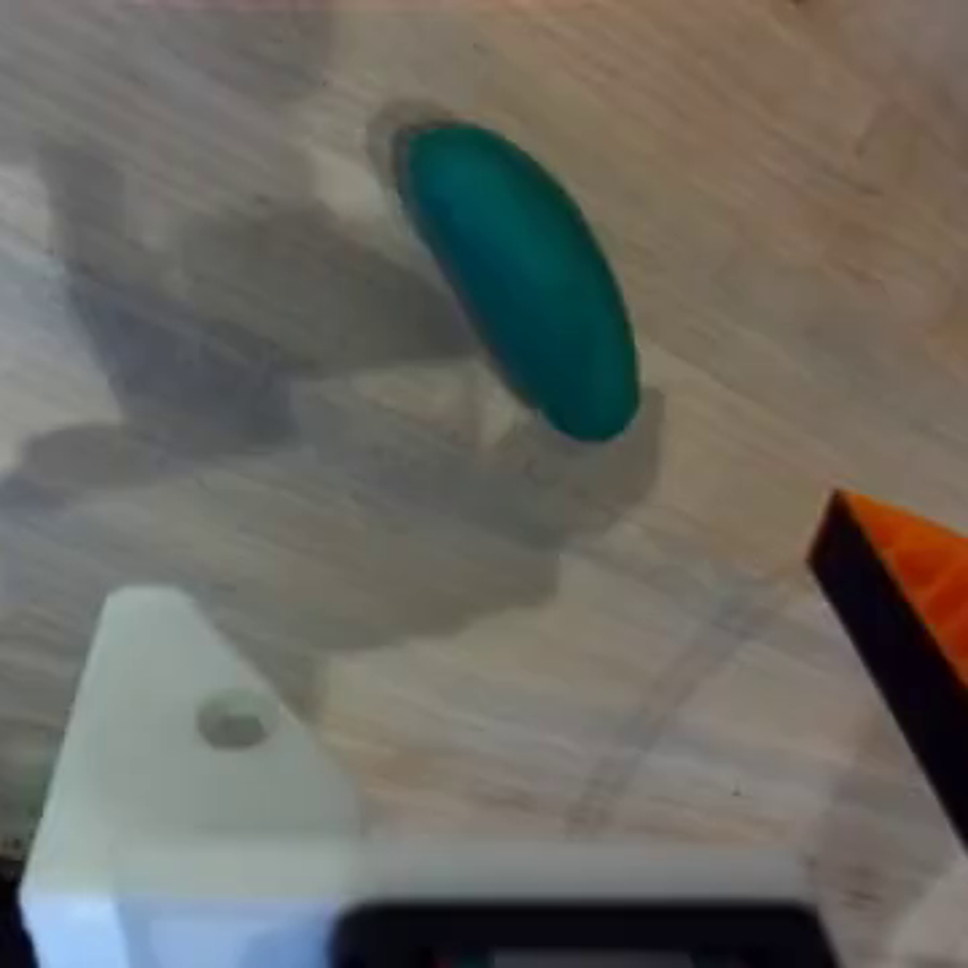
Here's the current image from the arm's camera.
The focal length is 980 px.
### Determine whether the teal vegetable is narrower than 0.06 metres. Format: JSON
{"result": true}

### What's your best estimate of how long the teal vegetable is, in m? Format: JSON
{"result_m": 0.088}

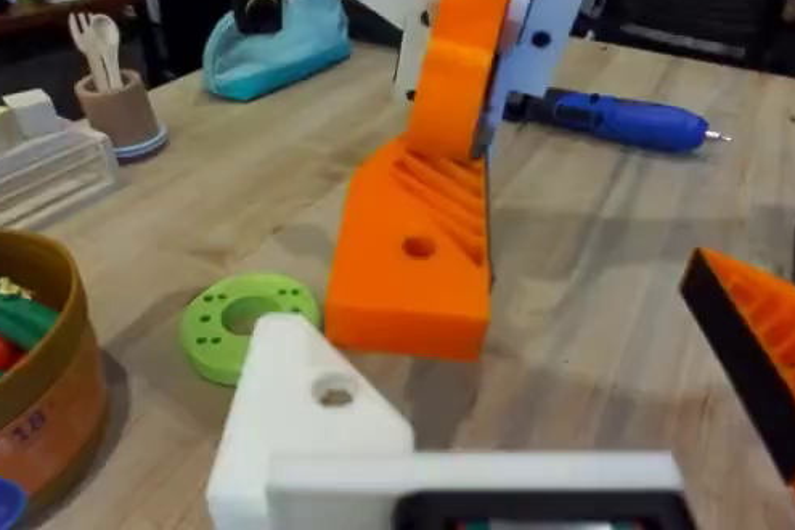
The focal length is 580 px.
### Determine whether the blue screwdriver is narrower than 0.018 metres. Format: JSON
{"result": false}

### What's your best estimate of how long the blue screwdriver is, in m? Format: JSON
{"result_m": 0.223}

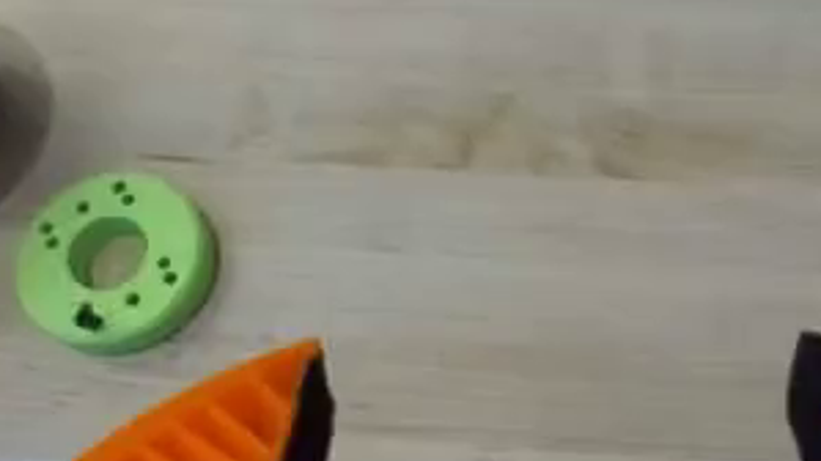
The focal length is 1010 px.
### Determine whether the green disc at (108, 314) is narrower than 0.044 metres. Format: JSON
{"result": false}

